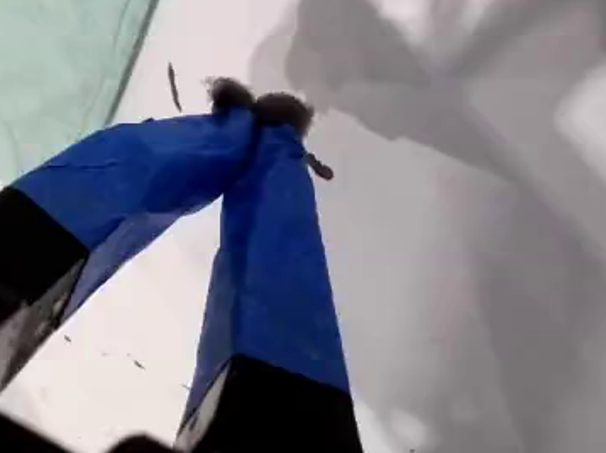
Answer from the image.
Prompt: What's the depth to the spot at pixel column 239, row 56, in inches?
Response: Roughly 7.6 inches from the viewpoint.

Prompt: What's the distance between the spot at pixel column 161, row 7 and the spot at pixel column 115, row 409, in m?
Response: Close to 0.135 meters.

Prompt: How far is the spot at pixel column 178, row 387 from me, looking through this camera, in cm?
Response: That's 24.4 centimeters.

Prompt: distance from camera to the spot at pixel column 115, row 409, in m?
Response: It's 0.270 meters away.

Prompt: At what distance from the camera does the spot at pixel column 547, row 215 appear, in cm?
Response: I'd estimate 15.5 centimeters.

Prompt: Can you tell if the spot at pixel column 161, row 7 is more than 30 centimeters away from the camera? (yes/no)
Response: no

